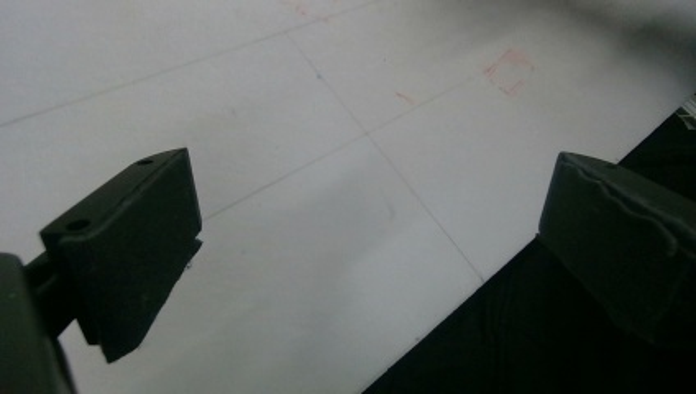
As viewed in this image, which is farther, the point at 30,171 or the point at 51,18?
the point at 51,18

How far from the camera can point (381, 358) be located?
0.166m

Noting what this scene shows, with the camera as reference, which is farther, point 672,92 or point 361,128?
point 672,92

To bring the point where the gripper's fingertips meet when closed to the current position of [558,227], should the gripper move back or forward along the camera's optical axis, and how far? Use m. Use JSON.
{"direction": "back", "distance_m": 0.023}

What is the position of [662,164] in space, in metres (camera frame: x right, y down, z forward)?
(0.230, -0.024, 0.259)

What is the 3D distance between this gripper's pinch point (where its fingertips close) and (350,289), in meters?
0.085

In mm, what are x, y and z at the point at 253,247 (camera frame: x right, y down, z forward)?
(-46, 24, 174)

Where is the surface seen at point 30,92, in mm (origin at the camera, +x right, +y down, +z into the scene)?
(-164, -54, 182)

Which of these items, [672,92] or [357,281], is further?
[672,92]

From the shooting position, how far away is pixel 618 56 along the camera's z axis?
0.305 metres

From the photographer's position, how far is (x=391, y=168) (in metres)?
0.210

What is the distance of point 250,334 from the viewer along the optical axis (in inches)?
6.23

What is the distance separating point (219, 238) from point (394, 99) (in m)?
0.139

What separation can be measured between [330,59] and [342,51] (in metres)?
0.012

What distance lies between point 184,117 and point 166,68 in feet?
0.119

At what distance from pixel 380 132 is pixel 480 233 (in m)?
0.084

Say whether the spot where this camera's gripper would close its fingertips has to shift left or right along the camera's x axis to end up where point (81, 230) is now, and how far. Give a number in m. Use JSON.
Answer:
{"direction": "left", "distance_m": 0.048}

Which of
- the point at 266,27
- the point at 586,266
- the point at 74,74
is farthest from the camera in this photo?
the point at 266,27

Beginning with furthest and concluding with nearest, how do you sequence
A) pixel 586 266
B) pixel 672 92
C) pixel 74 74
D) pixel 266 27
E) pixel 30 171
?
pixel 672 92, pixel 266 27, pixel 74 74, pixel 30 171, pixel 586 266

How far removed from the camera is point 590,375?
0.597ft

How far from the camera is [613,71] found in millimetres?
296

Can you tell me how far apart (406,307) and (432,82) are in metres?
0.153

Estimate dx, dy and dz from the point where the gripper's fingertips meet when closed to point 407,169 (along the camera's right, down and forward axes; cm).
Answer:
(3.1, -1.2, 10.4)

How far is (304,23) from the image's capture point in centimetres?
24.4

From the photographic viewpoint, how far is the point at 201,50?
8.52 inches

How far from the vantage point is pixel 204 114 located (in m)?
0.199

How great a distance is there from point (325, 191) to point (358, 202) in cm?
1.9
